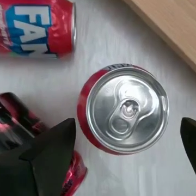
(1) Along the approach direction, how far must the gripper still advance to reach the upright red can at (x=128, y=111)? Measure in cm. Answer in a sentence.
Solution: The along-axis distance from the fingertips to the upright red can at (x=128, y=111) works out to 1.6 cm.
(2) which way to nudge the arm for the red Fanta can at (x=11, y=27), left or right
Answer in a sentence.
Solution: To bring the tool in line with the red Fanta can at (x=11, y=27), nudge it left.
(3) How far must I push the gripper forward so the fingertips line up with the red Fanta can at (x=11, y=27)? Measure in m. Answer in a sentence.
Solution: The approach depth from the fingertips to the red Fanta can at (x=11, y=27) is about 0.076 m.
